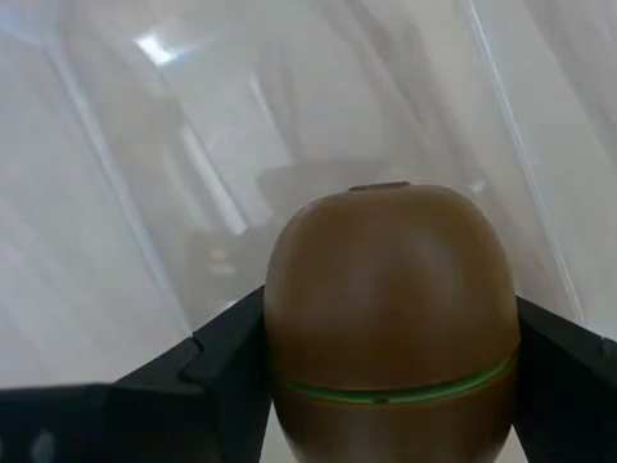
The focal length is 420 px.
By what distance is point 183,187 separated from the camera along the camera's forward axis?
0.127 meters

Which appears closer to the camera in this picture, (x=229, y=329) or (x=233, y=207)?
(x=229, y=329)

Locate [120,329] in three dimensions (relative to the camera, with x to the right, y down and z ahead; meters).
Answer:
(-0.057, 0.030, 0.133)

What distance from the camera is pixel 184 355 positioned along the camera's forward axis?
2.78 inches

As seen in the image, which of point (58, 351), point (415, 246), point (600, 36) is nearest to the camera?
point (415, 246)

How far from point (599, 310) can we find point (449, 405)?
0.091m

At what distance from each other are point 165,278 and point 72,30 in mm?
75

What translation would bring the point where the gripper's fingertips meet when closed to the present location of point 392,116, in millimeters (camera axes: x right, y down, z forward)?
(3, -54, 14)

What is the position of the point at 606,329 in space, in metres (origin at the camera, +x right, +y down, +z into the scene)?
(0.096, 0.032, 0.123)

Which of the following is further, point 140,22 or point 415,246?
point 140,22

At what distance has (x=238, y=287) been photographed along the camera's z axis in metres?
0.129

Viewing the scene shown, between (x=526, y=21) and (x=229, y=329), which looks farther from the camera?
(x=526, y=21)

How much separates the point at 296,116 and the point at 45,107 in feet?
0.236

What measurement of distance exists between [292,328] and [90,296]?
0.086 metres

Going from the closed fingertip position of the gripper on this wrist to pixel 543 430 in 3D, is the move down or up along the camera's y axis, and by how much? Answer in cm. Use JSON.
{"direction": "down", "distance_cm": 1.7}

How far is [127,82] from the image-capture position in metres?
0.125

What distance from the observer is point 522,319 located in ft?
0.263

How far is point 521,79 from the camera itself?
11.8cm

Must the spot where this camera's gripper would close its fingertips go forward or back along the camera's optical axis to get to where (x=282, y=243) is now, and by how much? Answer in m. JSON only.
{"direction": "back", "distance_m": 0.026}

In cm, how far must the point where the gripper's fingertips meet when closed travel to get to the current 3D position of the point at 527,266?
5.0

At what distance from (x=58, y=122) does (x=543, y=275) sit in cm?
15.2

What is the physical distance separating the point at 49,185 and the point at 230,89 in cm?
6.0

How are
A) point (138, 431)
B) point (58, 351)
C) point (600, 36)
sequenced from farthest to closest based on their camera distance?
point (58, 351) → point (600, 36) → point (138, 431)

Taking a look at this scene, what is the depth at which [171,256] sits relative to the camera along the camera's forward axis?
0.425 feet

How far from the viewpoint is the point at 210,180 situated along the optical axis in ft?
0.416

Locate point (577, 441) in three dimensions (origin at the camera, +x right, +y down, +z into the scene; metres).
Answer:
(0.044, 0.035, 0.064)

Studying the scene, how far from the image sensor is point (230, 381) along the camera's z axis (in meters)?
0.067
